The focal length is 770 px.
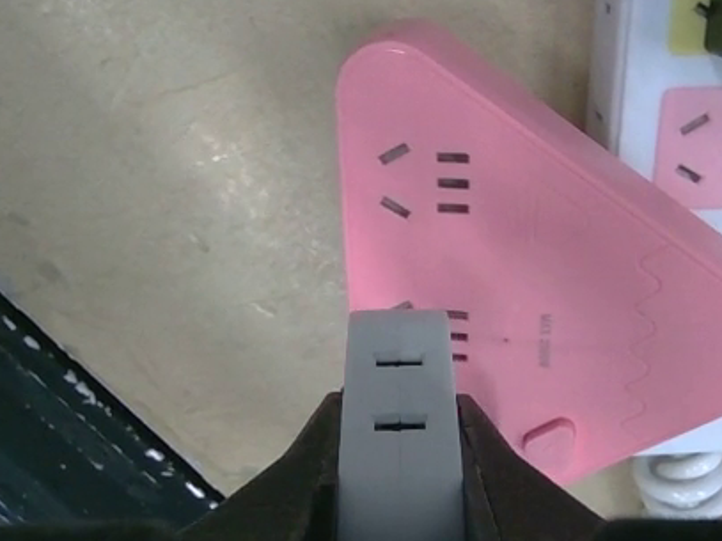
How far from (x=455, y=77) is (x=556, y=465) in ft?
0.352

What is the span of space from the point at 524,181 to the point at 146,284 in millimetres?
134

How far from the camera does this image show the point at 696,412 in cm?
19.2

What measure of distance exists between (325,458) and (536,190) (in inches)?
3.84

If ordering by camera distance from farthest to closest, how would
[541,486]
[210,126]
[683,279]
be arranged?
[210,126], [683,279], [541,486]

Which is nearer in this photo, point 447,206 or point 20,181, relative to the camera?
point 447,206

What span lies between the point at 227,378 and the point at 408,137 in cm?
12.5

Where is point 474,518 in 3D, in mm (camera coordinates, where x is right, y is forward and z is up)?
(13, 85, -28)

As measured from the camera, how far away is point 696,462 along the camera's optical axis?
24.9cm

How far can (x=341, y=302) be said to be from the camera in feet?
0.838

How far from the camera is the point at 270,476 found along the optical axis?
9.9cm

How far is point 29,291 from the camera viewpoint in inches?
10.12

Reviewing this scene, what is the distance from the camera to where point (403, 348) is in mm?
126

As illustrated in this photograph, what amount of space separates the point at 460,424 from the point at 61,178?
6.71 inches

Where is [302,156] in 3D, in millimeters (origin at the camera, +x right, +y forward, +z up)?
(-17, 236, 34)

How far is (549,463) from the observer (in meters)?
0.206

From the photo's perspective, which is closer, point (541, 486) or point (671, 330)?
point (541, 486)

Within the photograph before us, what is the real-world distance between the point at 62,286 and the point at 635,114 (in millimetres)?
184

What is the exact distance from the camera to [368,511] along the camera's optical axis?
9.8 centimetres

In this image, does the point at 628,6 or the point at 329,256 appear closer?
the point at 628,6

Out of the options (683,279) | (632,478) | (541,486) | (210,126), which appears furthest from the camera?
(632,478)

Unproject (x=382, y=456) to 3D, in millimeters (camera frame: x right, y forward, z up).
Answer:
(3, 105, -26)

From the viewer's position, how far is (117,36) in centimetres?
22.3
